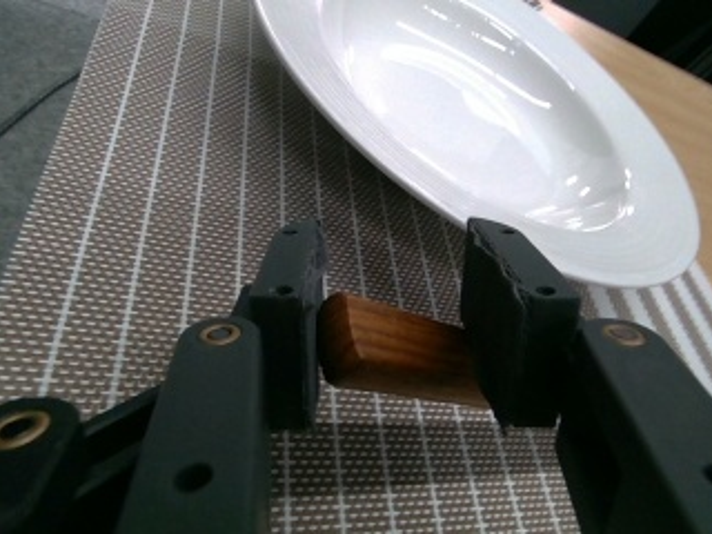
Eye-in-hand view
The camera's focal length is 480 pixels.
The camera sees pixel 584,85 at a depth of 25.2 centimeters.
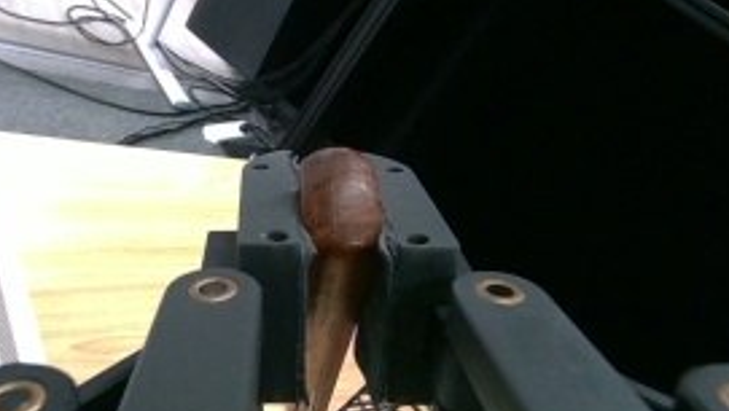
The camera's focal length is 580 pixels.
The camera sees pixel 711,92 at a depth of 123.6 centimeters.
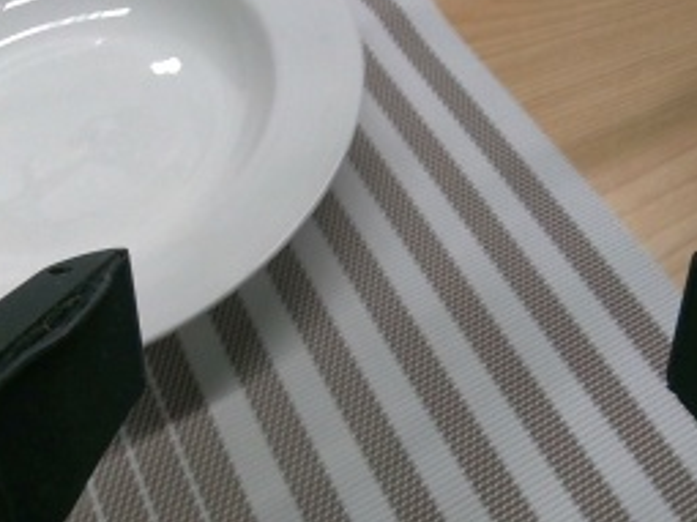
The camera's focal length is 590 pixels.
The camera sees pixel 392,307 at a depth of 19.0 centimeters.
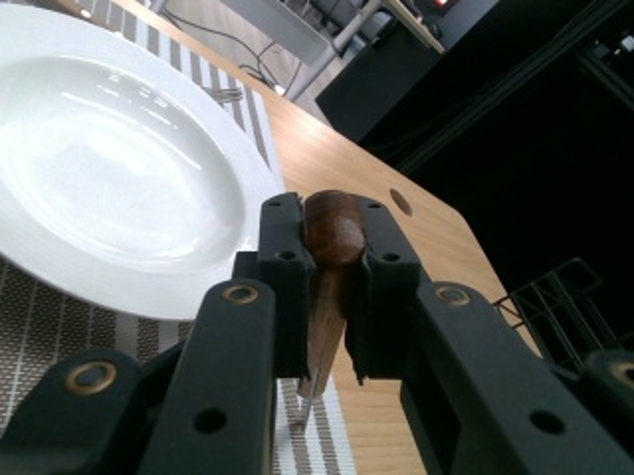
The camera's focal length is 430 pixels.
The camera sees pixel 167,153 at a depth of 29.1 centimeters.
